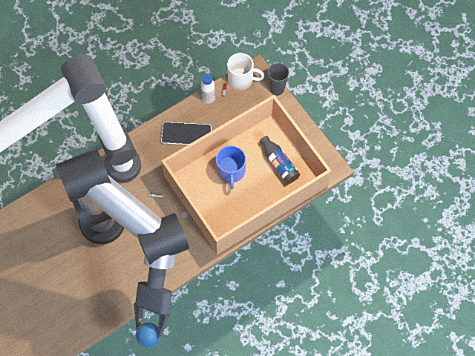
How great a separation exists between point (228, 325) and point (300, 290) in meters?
0.301

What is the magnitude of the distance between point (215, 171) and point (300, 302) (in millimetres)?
859

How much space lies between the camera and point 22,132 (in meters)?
2.303

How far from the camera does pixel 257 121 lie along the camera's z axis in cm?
283.8

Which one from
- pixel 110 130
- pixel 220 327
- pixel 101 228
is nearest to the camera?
pixel 110 130

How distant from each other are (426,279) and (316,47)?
42.92 inches

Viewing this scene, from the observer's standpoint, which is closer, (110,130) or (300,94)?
(110,130)

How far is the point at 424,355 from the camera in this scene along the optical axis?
10.997 ft

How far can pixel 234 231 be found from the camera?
259.3 cm

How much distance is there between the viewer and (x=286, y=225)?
3.545 m

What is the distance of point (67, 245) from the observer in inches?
106.32

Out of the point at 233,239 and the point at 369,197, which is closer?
the point at 233,239

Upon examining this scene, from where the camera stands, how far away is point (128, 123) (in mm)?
3712

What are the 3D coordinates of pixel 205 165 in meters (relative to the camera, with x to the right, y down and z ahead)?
(-0.099, -0.040, 2.799)

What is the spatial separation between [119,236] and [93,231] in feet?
0.259

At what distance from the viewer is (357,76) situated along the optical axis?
149.62 inches

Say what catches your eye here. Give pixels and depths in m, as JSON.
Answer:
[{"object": "bottle", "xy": [280, 161], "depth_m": 2.748}, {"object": "phone", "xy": [183, 133], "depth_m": 2.835}]

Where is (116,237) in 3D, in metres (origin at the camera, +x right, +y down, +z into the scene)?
(-0.357, 0.177, 2.698)
